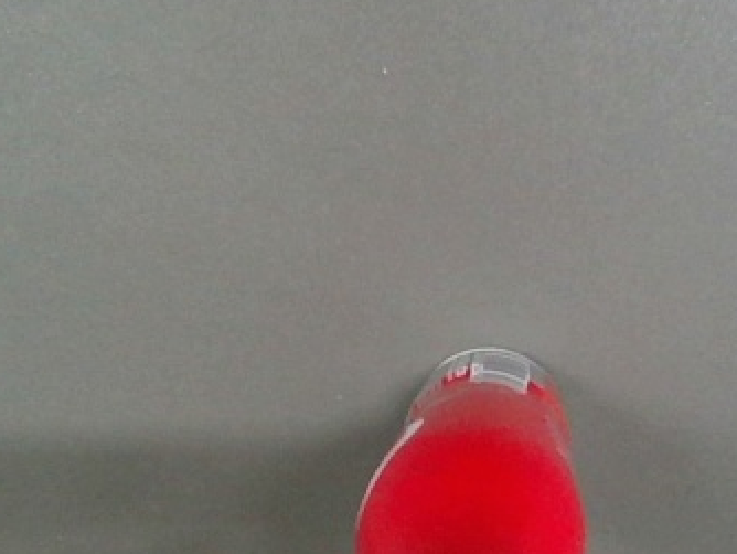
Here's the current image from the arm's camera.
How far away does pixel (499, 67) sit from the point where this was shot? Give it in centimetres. 27.9 centimetres
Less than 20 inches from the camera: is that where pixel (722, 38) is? yep
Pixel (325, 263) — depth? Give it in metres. 0.291 metres
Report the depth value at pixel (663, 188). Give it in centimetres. 27.6 centimetres
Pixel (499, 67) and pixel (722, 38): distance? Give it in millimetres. 73 millimetres
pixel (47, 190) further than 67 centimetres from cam nope
